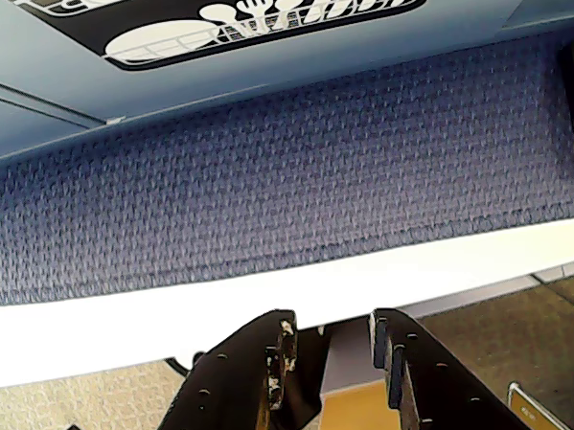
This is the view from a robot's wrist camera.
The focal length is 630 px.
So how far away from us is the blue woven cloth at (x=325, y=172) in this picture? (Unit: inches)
11 in

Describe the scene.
A dark blue woven mat lies along the edge of a white surface, with a blue-grey panel behind it printed with pictures of dishes and utensils. Two dark gripper fingers reach in from the bottom, open and empty. Below the white edge are a patch of tan flooring, a darker brown area and an orange-yellow object.

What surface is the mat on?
It lies on a white surface that looks like a tabletop or shelf.

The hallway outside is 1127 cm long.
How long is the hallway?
The hallway is 1127 cm long.

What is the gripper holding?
Nothing, it's empty

